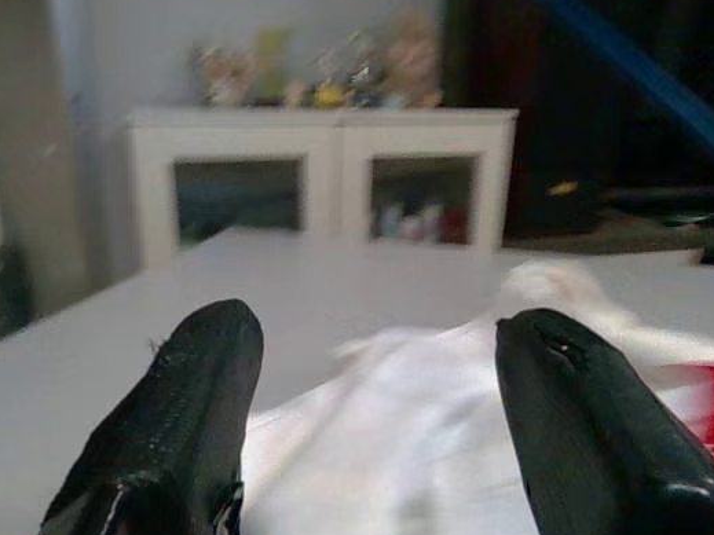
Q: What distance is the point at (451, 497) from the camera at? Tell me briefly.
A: Relative to the camera, the point at (451, 497) sits at a depth of 201 mm.
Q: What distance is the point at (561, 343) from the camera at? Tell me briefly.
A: Relative to the camera, the point at (561, 343) sits at a depth of 83 mm.
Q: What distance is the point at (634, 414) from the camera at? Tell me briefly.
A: Relative to the camera, the point at (634, 414) sits at a depth of 67 mm.
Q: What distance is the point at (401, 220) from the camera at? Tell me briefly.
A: Relative to the camera, the point at (401, 220) sits at a depth of 1257 mm.
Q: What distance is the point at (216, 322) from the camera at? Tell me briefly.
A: Relative to the camera, the point at (216, 322) sits at a depth of 89 mm.
